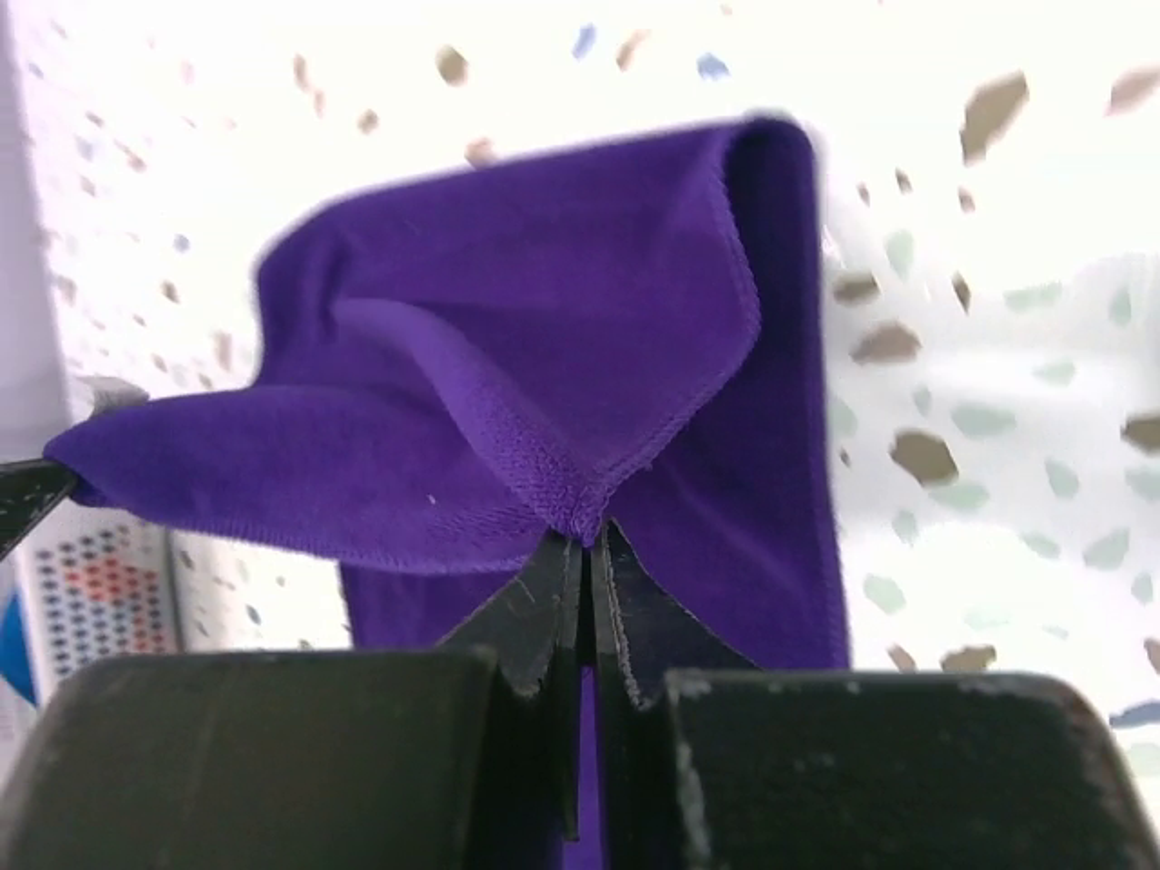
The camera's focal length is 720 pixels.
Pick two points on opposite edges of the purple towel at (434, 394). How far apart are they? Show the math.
Actual span ≈ 22.2 cm
Edge pixels: (420, 181), (451, 624)
Apparent span = sqrt((451 - 420)^2 + (624 - 181)^2) = 444 px
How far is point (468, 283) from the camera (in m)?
0.317
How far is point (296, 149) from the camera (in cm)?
38.3
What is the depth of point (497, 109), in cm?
30.1
